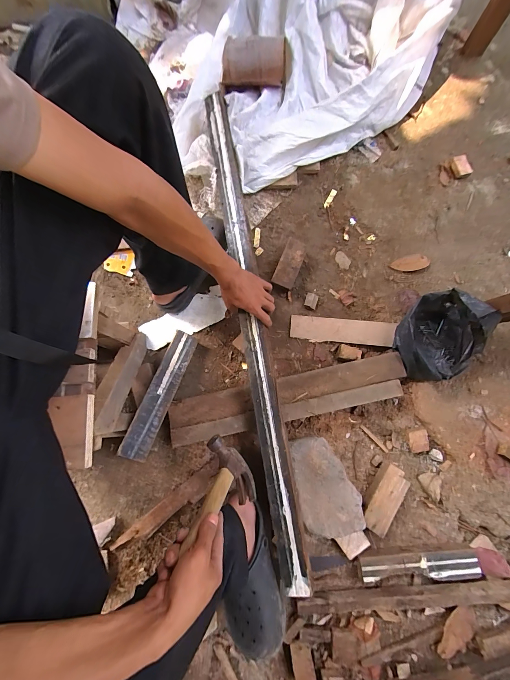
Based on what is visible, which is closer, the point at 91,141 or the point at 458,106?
the point at 91,141

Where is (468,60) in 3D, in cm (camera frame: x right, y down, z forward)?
(68.8, -89.9, 89.7)

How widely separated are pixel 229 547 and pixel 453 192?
3.344 feet

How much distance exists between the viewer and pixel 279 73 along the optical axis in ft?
2.643

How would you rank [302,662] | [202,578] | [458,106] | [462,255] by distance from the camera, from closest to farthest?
1. [202,578]
2. [302,662]
3. [462,255]
4. [458,106]

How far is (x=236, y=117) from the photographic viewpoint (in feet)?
2.649

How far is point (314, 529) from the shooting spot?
1.856ft

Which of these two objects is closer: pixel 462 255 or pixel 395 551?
pixel 395 551

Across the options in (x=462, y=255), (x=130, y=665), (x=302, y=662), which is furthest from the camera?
(x=462, y=255)

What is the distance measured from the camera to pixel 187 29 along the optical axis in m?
0.874

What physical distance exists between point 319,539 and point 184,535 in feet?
1.270

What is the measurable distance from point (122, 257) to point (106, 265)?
50 millimetres

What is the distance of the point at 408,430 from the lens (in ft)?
2.184

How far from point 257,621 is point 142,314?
70.0cm

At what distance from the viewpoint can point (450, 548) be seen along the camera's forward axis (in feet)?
1.933

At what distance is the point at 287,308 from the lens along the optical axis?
2.388 ft

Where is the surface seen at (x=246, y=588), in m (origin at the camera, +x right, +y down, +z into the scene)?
(-0.015, 0.462, 0.517)

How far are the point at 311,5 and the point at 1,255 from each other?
3.473 ft

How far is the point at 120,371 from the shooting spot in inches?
23.01

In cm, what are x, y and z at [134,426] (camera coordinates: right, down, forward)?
(-25.6, 18.5, 59.3)

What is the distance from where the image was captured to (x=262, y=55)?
2.563 feet

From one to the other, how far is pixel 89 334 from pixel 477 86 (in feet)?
4.209

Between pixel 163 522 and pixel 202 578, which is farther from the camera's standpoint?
pixel 163 522
